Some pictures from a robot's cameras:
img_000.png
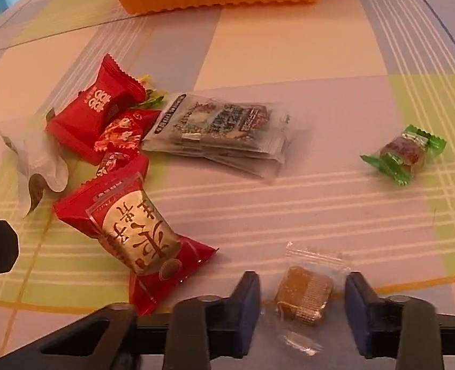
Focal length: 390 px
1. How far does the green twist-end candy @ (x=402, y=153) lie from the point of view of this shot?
7.7 inches
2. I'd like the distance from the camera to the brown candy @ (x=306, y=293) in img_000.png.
6.2 inches
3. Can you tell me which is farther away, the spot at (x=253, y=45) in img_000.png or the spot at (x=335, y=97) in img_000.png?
the spot at (x=253, y=45) in img_000.png
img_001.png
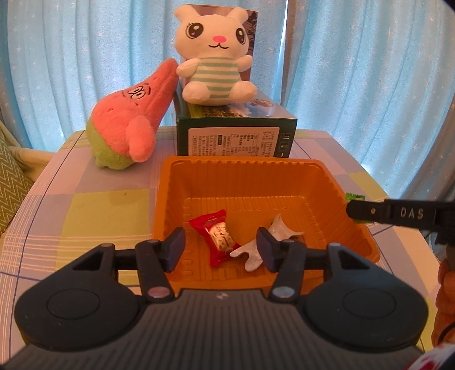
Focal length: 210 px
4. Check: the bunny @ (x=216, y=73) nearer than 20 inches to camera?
yes
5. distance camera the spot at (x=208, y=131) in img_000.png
8.8 inches
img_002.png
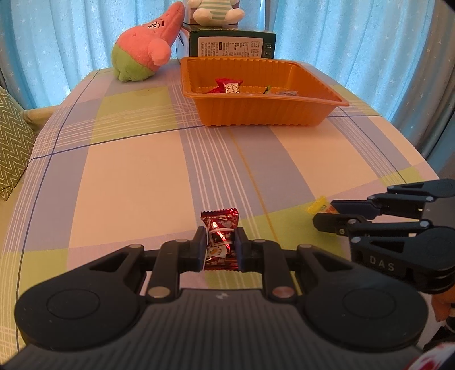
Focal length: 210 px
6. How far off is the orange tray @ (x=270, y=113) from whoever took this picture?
12.1 inches
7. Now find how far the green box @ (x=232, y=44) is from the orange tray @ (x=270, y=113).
8.6 inches
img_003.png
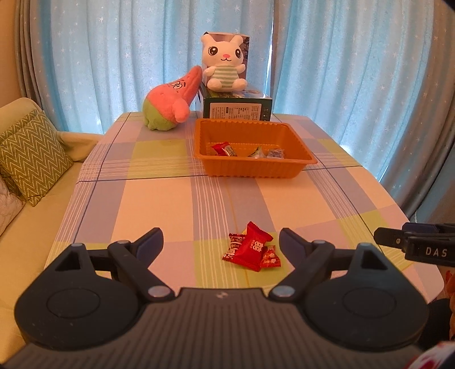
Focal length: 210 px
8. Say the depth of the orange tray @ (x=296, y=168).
17.9 inches
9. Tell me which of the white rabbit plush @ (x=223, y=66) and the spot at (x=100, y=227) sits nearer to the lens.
the spot at (x=100, y=227)
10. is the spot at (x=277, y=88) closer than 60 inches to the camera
yes
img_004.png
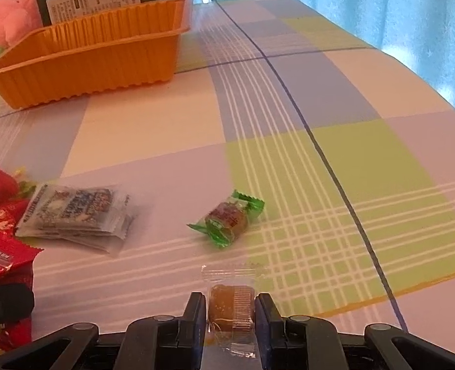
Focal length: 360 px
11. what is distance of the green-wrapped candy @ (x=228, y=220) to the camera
8.6 inches
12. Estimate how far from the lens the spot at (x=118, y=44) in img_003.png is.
29.8 inches
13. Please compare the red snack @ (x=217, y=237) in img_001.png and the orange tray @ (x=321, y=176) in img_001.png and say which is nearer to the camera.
the red snack
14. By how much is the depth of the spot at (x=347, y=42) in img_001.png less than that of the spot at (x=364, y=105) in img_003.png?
14.5 inches
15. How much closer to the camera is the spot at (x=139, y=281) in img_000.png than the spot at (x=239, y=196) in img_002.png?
2.8 inches
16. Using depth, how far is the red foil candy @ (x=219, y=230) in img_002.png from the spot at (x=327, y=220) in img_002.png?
4.0 inches
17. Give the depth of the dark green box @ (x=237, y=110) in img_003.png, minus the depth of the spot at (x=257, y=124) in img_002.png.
9.6 inches
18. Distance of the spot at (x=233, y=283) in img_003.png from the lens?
11.2 inches
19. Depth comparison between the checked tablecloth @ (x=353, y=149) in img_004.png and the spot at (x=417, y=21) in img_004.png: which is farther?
the spot at (x=417, y=21) in img_004.png
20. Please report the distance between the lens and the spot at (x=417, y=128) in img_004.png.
11.9 inches
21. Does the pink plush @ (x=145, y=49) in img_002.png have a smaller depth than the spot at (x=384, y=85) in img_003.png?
yes
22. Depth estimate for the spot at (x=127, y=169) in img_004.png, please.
11.6 inches
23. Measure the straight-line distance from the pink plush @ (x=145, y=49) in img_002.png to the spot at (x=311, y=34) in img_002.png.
24.8 inches
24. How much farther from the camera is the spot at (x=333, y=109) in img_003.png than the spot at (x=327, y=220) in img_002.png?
27.1 inches
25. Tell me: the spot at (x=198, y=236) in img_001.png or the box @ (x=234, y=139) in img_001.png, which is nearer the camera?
the spot at (x=198, y=236) in img_001.png
